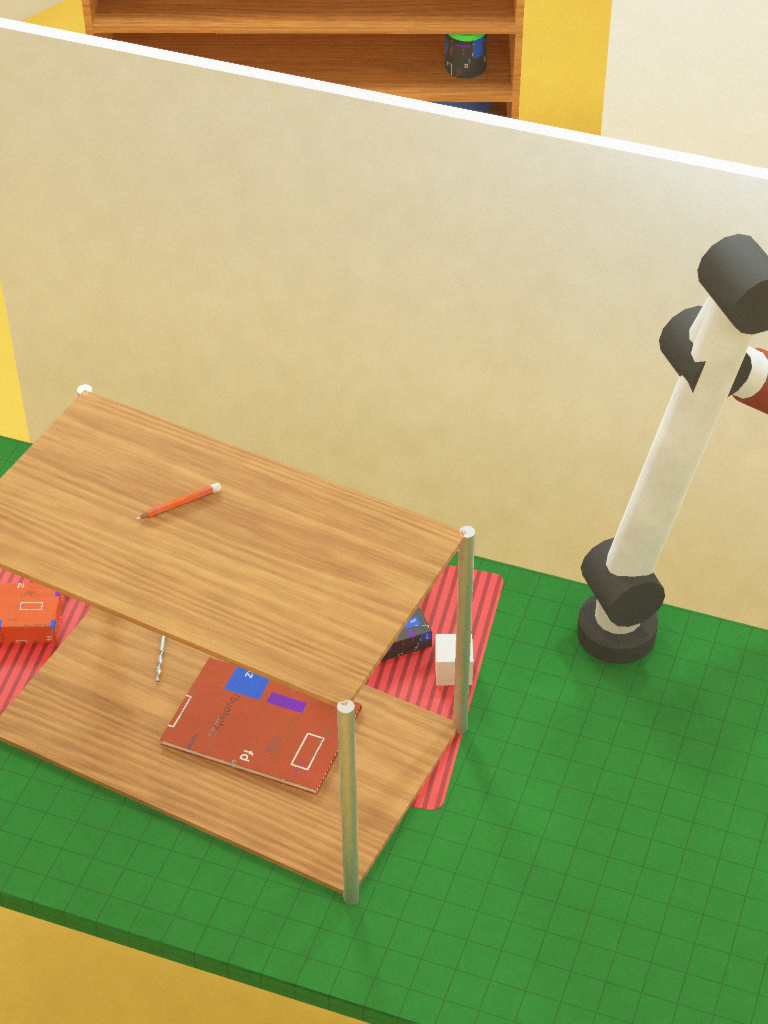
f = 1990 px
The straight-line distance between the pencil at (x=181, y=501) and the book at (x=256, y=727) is 32 cm.
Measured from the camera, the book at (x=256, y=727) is 224 cm away.
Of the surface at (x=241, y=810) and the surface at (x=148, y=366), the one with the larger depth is the surface at (x=148, y=366).
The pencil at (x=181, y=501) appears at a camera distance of 205 cm.
